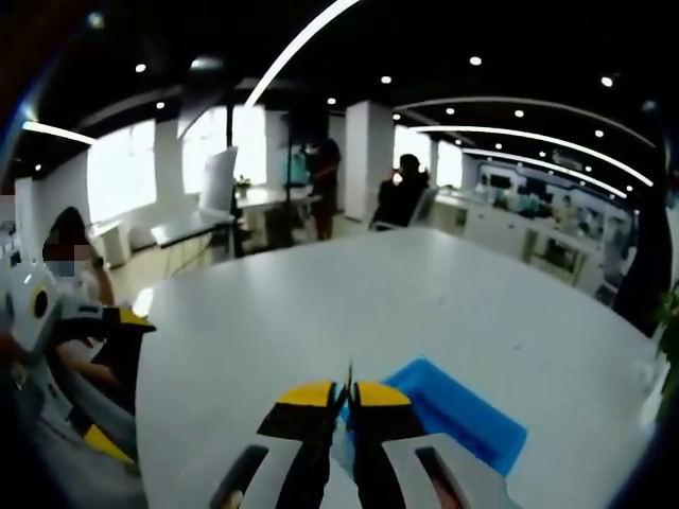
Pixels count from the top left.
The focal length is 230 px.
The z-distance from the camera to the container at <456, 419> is 20 cm.
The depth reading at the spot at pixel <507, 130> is 277 cm.
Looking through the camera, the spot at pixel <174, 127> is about 255 cm away.
